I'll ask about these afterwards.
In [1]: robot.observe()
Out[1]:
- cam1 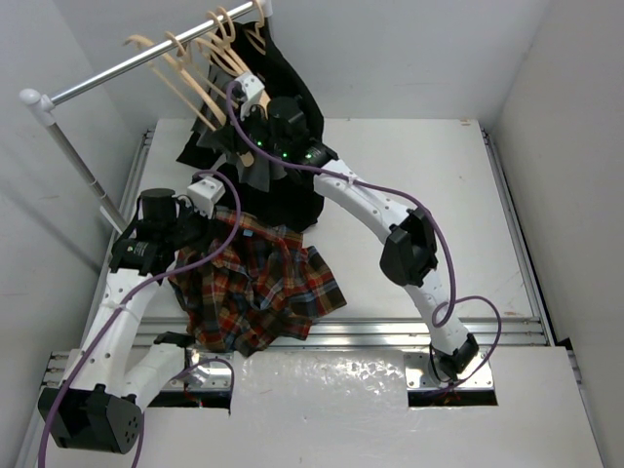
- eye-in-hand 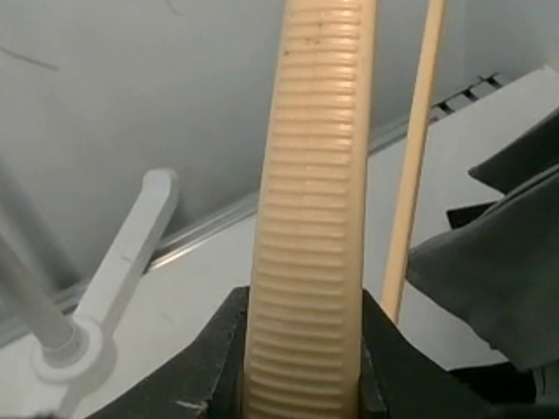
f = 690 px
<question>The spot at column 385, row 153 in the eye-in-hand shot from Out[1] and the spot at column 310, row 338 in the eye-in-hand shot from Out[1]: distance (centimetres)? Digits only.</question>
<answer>53.7</answer>
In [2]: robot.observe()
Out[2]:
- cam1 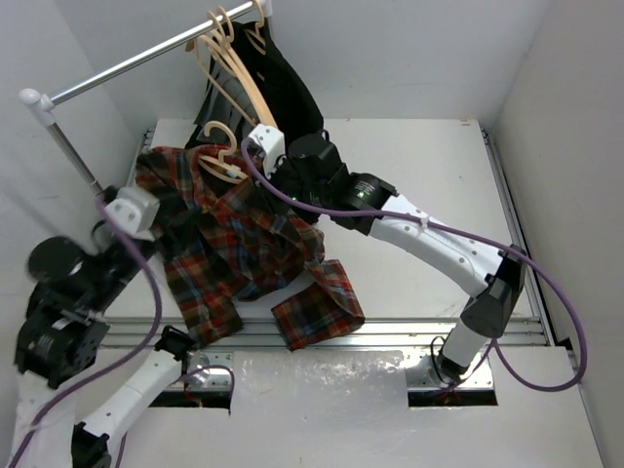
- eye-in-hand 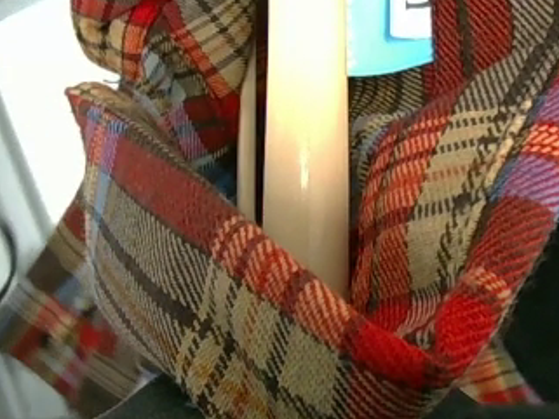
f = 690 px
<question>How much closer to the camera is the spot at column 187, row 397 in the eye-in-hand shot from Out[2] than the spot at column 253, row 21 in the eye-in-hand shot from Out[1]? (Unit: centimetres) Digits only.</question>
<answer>52.2</answer>
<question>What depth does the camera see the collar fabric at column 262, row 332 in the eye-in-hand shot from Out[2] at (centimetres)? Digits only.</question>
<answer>8.1</answer>
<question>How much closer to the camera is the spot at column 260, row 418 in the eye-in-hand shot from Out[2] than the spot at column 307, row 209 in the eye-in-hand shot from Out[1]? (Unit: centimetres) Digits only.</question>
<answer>2.9</answer>
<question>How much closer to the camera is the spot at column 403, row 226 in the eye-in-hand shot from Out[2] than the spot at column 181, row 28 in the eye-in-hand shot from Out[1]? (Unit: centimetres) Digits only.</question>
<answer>48.0</answer>
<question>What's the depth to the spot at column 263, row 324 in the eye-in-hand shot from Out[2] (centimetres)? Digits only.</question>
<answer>8.1</answer>
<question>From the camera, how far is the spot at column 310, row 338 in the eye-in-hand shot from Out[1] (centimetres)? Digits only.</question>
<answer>10.0</answer>
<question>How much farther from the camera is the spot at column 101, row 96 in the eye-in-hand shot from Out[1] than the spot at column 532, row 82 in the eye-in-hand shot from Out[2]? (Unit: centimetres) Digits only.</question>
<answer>49.3</answer>
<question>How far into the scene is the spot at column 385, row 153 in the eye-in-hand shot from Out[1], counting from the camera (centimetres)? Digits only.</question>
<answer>62.4</answer>
